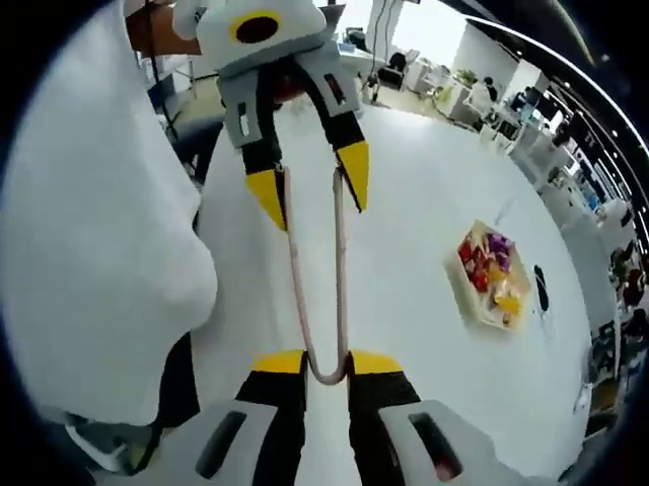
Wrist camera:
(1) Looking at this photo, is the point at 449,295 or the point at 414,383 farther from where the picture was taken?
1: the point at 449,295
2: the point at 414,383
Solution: 1
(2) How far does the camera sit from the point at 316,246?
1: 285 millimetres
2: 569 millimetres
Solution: 1
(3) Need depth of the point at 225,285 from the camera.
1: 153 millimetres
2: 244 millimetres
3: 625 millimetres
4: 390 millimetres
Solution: 2
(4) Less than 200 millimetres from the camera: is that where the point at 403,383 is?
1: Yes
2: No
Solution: 1
